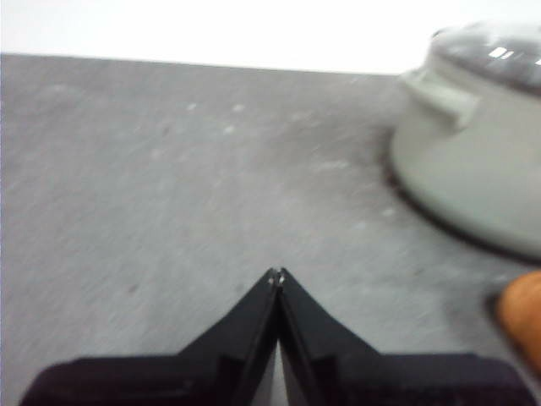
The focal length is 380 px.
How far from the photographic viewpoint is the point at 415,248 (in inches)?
12.95

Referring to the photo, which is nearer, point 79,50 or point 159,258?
point 159,258

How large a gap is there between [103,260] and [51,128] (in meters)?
0.236

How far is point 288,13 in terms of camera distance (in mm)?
671

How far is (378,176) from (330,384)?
381 mm

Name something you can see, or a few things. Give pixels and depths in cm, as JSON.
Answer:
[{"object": "potato", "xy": [526, 326], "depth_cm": 24.5}, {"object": "pot", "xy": [482, 160], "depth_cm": 29.5}]

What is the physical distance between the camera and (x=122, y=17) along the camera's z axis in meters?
0.628

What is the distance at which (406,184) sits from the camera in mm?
373

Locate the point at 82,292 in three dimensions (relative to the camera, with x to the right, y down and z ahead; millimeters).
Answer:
(-129, 59, 256)

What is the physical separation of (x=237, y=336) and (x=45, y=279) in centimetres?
23.0

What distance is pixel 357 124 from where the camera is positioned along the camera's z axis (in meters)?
0.538

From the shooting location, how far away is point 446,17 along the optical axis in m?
0.724

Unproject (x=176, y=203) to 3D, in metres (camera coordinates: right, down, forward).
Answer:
(-0.090, 0.000, 0.345)

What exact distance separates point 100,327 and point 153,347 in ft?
0.120

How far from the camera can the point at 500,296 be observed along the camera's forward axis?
0.963 feet

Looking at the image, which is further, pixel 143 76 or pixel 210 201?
pixel 143 76

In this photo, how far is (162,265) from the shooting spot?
11.13 inches

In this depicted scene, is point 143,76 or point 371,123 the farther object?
point 143,76
